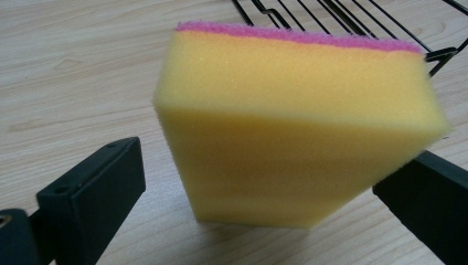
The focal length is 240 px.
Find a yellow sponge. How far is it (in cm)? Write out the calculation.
Position in the image: (293, 133)
Edge pixels: (159, 118), (435, 140)
Apparent size = √((435 − 159)² + (140 − 118)²) = 277 px
True size ≈ 6.8 cm
Distance from the camera = focal length × true size ÷ apparent size = 240 × 6.8 ÷ 277 = 5.9 cm
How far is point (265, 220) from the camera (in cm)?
13.3
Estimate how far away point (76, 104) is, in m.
0.185
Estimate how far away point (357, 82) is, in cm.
6.0
